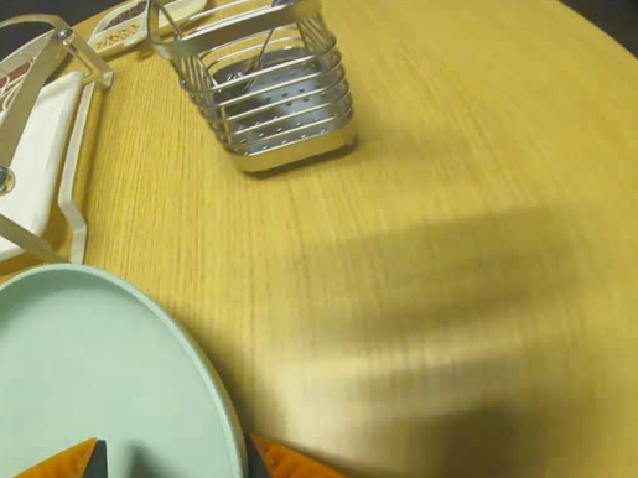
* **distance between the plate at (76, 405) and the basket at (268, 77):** 19.7 cm.
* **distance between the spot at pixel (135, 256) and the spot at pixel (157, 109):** 15.4 cm.
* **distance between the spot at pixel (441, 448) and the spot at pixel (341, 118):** 16.9 cm.
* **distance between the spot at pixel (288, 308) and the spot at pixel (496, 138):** 15.4 cm.
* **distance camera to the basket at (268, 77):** 17.0 cm.
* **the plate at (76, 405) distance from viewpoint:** 14.9 cm.
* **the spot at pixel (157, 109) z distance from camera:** 28.5 cm.
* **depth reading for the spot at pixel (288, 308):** 16.9 cm.
